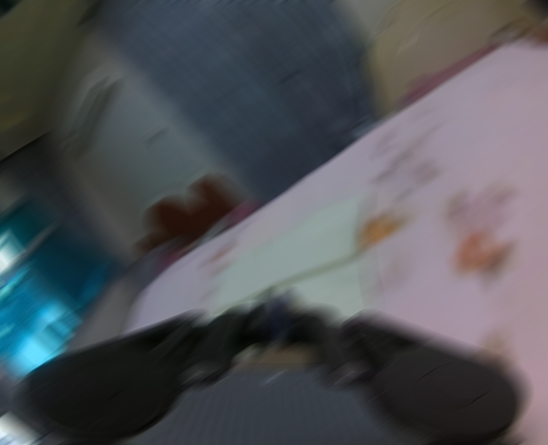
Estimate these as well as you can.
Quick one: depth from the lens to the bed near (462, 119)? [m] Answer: 0.381 meters.
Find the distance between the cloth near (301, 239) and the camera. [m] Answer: 0.536 meters.
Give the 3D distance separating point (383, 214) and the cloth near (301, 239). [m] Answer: 0.187 meters.
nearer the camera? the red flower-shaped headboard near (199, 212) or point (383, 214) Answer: Point (383, 214).
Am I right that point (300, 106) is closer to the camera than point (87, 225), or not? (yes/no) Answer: Yes.
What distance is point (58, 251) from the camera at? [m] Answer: 2.381 meters.
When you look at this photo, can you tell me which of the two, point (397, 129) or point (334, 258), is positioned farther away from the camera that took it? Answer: Point (397, 129).
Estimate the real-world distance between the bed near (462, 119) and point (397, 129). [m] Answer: 0.194 meters.
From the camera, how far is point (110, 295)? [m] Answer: 2.176 meters.
